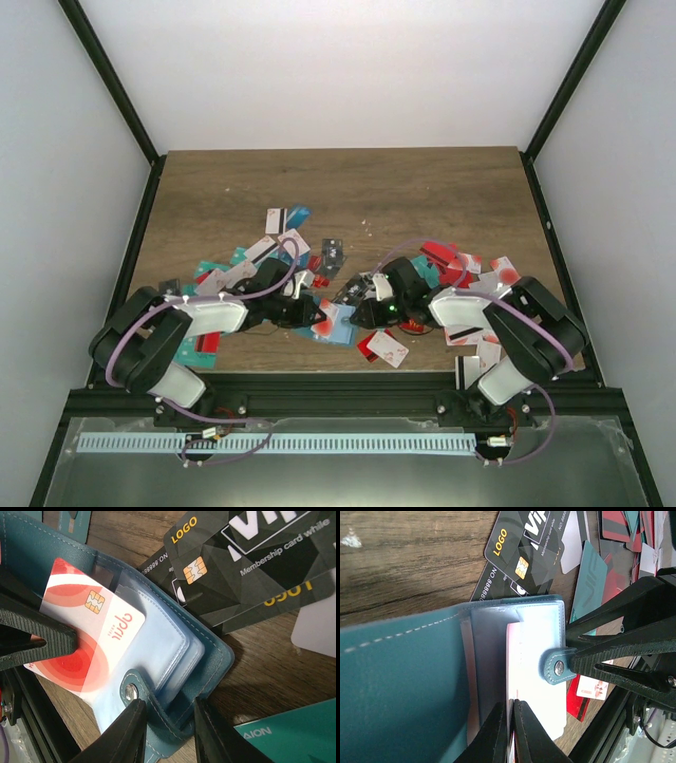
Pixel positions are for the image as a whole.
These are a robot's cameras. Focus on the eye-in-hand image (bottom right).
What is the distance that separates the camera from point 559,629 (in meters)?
0.13

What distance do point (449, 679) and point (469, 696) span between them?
0.02 metres

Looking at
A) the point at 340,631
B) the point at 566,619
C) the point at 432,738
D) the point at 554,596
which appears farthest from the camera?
the point at 566,619

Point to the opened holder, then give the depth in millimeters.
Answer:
[403,684], 77 millimeters

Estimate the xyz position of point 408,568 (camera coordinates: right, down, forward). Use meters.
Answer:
(-0.040, -0.027, 0.079)

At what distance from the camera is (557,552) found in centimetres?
14.7

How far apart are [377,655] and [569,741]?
0.617 ft

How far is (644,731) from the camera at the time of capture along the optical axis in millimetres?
389

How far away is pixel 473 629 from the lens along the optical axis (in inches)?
3.88

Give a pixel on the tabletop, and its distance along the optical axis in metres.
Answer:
[408, 558], 0.079 metres

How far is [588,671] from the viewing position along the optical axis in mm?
135

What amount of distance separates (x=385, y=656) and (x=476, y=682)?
4.4 centimetres

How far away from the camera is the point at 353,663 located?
2.61 inches

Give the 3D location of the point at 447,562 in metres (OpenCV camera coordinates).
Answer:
(-0.028, -0.034, 0.090)

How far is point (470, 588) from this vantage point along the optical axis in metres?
0.10

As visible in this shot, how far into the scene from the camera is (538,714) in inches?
5.00

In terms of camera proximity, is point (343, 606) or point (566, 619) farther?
point (566, 619)

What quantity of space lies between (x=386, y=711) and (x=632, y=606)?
0.528 ft

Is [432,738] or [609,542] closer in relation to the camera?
[432,738]
